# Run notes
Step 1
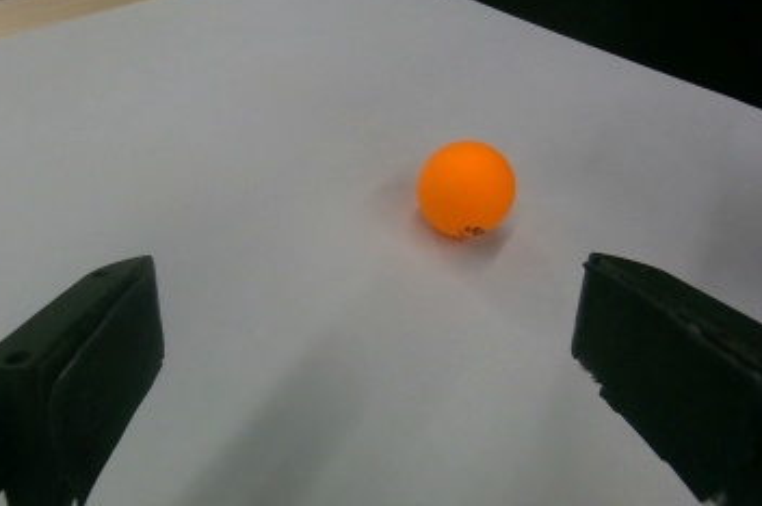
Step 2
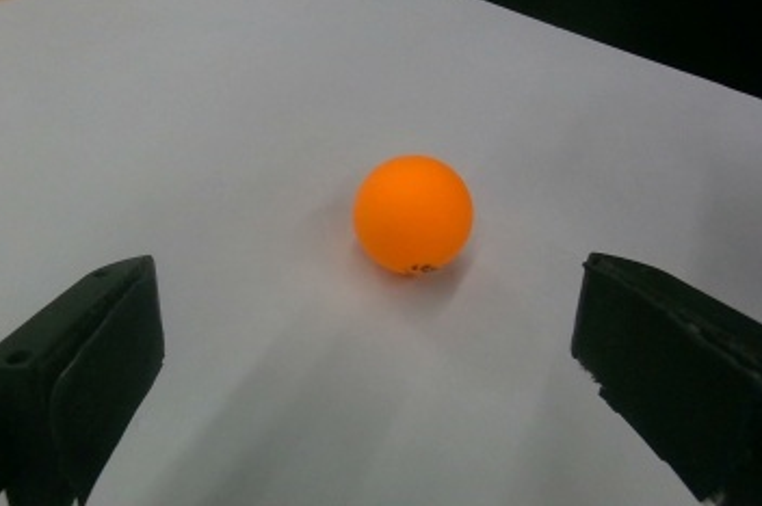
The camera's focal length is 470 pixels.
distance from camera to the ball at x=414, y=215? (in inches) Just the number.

5.6

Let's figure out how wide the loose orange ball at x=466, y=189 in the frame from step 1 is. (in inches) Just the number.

1.5

